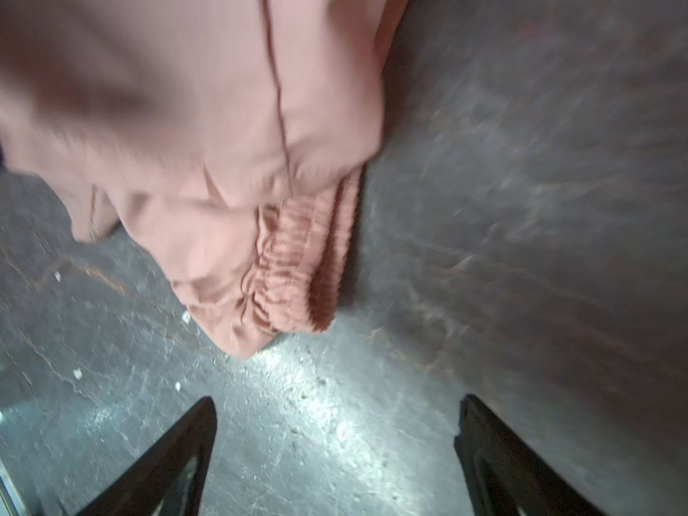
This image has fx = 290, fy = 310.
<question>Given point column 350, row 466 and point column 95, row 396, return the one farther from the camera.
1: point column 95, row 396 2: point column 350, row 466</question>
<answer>1</answer>
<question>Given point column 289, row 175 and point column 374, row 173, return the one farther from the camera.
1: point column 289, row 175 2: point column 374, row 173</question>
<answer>2</answer>
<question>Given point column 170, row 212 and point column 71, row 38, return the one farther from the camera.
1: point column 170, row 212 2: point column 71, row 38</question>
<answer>1</answer>
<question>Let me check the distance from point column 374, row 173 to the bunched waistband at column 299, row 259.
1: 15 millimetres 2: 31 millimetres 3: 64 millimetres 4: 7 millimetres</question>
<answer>3</answer>
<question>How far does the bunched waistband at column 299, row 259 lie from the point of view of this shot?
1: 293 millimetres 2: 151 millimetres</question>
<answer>2</answer>
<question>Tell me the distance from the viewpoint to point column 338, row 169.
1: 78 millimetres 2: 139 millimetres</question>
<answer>2</answer>
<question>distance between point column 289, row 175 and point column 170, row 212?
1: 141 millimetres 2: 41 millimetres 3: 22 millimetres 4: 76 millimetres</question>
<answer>4</answer>
